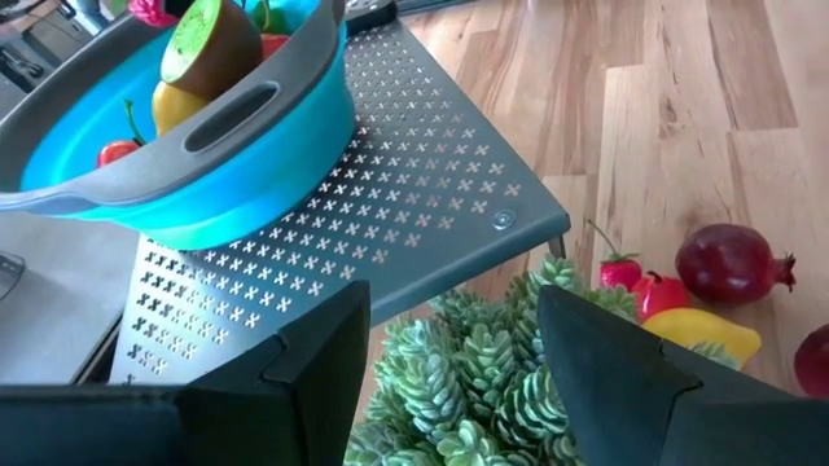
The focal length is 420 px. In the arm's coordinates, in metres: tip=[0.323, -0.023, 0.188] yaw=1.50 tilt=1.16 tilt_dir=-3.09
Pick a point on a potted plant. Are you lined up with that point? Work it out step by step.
Potted plant: pixel (492, 387)
Where the gripper would land if lowered straight down: (486, 388)
Error right in the picture ≈ 0.002 m
Error up in the picture ≈ 0.001 m
Picture right, in the arm's axes = (cos(yaw), sin(yaw)) = (cos(1.50), sin(1.50)) = (0.071, 0.997)
Picture up, in the arm's axes = (-sin(yaw), cos(yaw)) = (-0.997, 0.071)
Move = error right × picture right + error up × picture up = 0.002 × (0.071, 0.997) + 0.001 × (-0.997, 0.071) = (-0.001, 0.002) m
New position = tip + move = (0.323, -0.023) + (-0.001, 0.002) = (0.322, -0.021) m
Distance to move = √((-0.001)² + 0.002²) = 0.002 m
Lined up (within 0.02 m)? 0.002 < 0.02, so yes
